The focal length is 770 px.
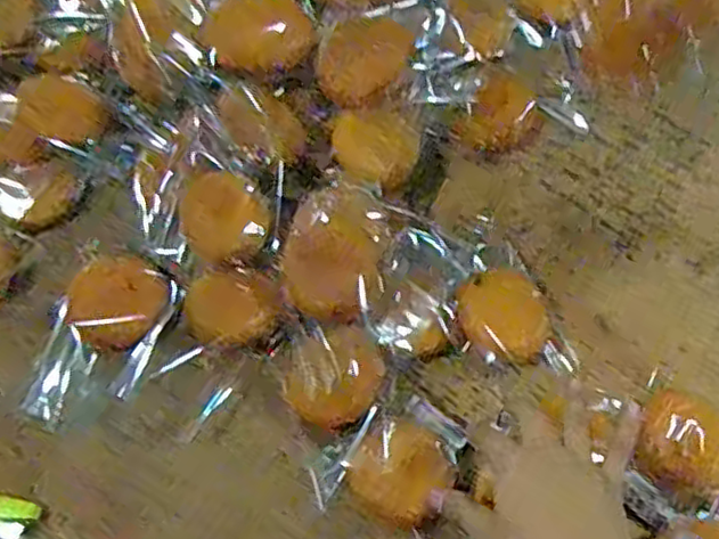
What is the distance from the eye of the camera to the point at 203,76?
2.292ft

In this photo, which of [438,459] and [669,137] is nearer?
[438,459]

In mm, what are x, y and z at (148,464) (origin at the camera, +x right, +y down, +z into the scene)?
(-173, 161, 642)

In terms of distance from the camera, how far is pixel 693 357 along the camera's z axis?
62.9 centimetres

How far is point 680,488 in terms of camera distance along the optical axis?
573 mm

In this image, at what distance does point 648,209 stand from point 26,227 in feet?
1.875

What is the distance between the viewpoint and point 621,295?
66.5cm

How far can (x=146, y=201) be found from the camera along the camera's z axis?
2.338ft

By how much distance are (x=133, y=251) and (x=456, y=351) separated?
309 mm

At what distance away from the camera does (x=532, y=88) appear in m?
0.756

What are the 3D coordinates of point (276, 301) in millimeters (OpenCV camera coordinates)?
(-70, 27, 655)

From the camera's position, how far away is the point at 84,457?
2.151 ft

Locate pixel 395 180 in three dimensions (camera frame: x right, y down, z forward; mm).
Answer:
(33, -80, 690)

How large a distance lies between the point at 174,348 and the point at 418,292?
0.210 m

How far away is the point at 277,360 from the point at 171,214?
0.173 meters

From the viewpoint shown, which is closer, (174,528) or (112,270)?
(174,528)

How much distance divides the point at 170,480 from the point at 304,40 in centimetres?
41.0

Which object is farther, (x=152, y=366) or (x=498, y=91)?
(x=498, y=91)

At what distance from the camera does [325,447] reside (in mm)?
625

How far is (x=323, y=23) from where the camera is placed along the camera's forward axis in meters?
0.738

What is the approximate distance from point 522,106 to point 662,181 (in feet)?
0.504
